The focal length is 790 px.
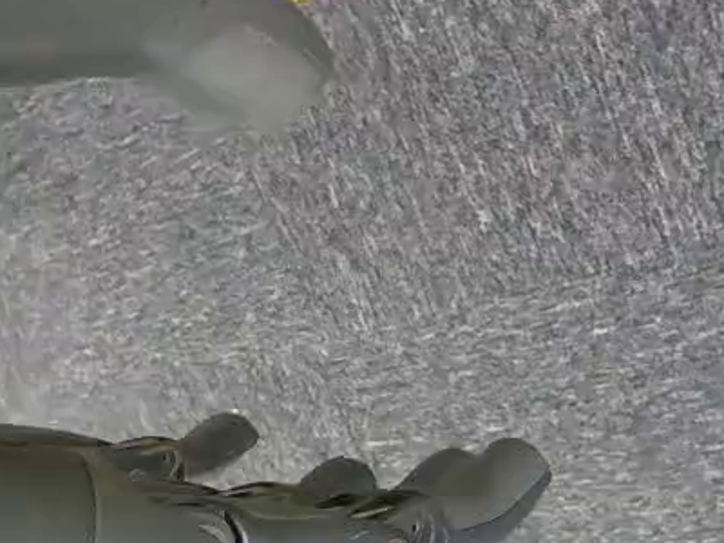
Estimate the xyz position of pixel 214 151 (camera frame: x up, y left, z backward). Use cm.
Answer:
(12.8, 16.0, -84.7)

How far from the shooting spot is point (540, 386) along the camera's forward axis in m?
0.742

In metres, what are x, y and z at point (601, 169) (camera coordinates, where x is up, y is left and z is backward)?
(0.082, -0.193, -0.648)

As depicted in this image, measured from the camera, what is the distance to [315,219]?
81.0 centimetres

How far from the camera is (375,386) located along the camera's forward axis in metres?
0.842

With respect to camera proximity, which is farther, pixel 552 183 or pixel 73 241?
pixel 73 241

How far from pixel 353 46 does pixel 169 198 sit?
30.6cm

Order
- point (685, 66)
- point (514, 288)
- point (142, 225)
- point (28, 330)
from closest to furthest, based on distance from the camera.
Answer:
1. point (685, 66)
2. point (514, 288)
3. point (142, 225)
4. point (28, 330)

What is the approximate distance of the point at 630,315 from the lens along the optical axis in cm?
67.6

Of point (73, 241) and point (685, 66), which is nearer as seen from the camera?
point (685, 66)

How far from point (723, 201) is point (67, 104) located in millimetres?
722

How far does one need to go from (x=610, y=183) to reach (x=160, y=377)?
0.634 m

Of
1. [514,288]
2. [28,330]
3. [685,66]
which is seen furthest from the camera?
[28,330]

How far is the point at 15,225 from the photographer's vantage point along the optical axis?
1.070 metres

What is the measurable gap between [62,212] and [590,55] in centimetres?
69.3

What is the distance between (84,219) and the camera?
3.260 ft

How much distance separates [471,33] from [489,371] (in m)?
0.312

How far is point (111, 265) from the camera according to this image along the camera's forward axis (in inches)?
39.25

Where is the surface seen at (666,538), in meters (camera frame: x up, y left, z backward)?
(-0.251, -0.285, -0.726)

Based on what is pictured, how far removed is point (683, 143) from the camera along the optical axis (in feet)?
2.008

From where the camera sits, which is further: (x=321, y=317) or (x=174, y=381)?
(x=174, y=381)

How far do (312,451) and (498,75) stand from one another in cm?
48.8

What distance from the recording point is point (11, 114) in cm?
99.6
